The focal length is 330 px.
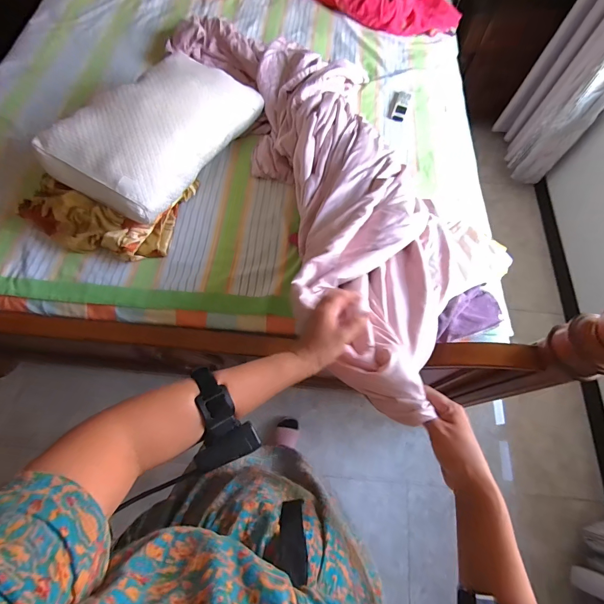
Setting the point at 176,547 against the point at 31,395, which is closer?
the point at 176,547

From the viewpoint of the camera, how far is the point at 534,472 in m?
1.34

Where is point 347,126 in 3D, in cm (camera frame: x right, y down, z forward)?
(13.3, -50.4, 96.6)

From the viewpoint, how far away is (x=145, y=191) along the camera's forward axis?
0.82 meters

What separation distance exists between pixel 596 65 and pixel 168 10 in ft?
5.73

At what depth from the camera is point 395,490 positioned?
126.8 centimetres

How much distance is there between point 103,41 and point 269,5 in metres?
0.70

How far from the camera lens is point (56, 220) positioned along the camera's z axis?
897 mm

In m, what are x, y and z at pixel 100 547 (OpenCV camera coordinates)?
(-0.142, 0.174, 0.234)

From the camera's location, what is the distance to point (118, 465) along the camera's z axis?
0.31m

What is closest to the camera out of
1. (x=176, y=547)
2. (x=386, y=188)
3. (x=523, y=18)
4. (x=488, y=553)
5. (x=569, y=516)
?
(x=176, y=547)

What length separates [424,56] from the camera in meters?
1.40

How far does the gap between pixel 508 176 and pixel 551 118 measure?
1.314ft

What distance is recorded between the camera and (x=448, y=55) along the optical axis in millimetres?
1437

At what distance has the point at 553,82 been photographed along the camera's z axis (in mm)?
1614

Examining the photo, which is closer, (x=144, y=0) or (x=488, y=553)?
(x=488, y=553)

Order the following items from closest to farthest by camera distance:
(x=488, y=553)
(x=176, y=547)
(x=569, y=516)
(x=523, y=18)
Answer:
1. (x=176, y=547)
2. (x=488, y=553)
3. (x=569, y=516)
4. (x=523, y=18)

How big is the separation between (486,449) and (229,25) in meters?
2.09

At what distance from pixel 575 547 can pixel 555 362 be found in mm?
1066

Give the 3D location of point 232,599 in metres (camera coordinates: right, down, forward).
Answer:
(-0.048, 0.206, 0.227)

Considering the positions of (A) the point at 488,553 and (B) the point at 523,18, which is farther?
(B) the point at 523,18

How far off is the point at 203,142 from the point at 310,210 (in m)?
0.38

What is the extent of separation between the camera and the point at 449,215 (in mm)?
1001
